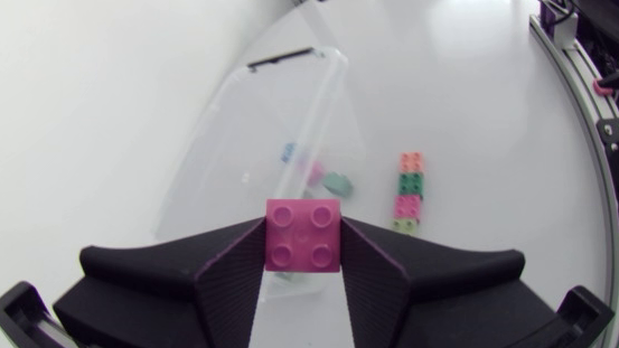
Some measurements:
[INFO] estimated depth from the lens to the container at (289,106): 381 millimeters
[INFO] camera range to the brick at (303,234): 101 millimeters
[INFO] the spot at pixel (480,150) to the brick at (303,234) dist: 313 millimeters
